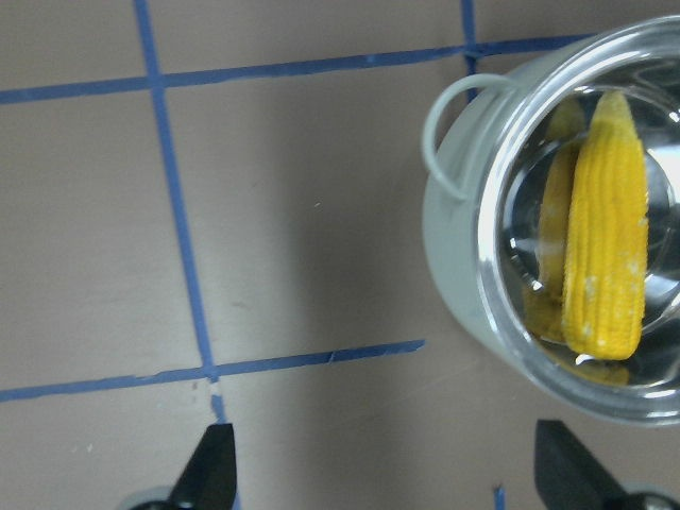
Input: sideways offset the corn at <606, 265> vs gripper
Use metres.
Output: 0.159 metres right, more or less.
Input: To have my jaws aim straight at the corn at <606, 265>, which way in my camera view: up or down?
Output: The answer is up.
Input: What is the remaining forward travel for the fingers to reach the corn at <606, 265>? Use metres.
Output: About 0.170 metres.
